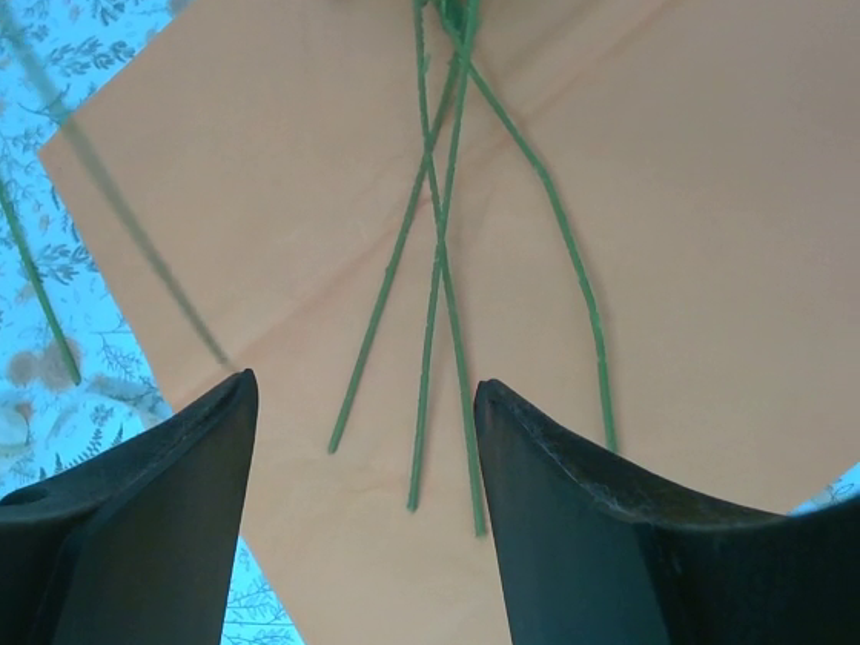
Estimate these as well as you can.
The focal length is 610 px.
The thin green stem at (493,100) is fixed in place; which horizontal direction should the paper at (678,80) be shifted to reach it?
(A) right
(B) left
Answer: (B) left
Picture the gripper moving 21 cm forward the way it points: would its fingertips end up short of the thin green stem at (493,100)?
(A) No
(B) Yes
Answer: (B) Yes
